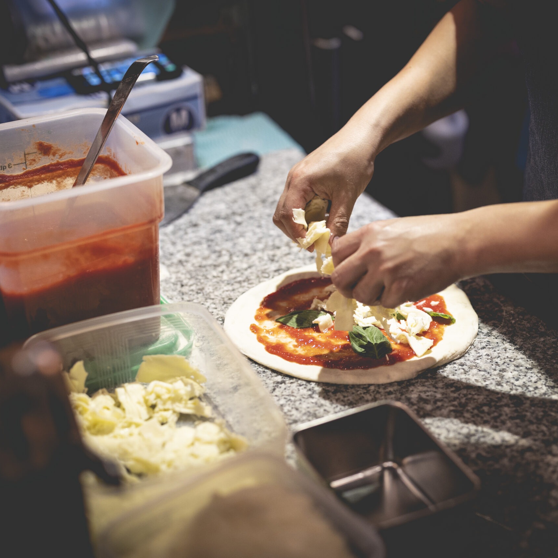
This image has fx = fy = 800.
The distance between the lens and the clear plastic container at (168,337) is 32.2 in.
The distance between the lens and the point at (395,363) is 34.5 in.
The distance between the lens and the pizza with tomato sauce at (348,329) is 34.8 in.
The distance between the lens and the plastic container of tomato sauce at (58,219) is 29.8 in.
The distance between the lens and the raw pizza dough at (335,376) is 33.7 in.
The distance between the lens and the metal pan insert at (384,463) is 28.5 in.
